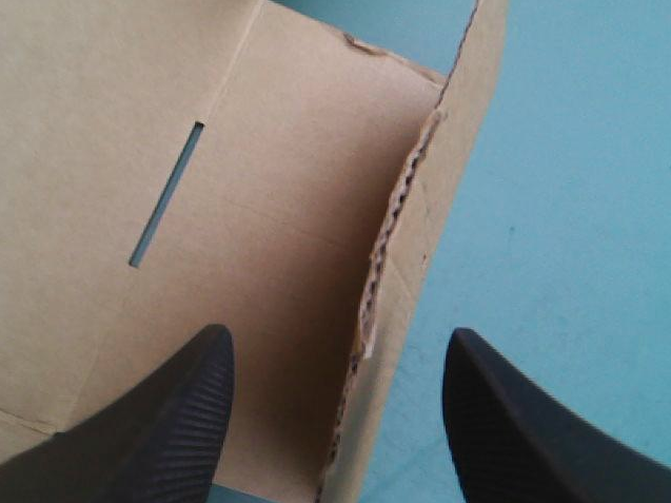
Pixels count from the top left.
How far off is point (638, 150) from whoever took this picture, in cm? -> 24.3 centimetres
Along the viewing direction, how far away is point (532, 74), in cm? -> 23.7 centimetres
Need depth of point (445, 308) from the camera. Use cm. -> 21.6 centimetres
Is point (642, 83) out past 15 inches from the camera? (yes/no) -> no
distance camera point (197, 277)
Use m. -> 0.197 metres
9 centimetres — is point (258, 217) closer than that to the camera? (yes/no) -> no
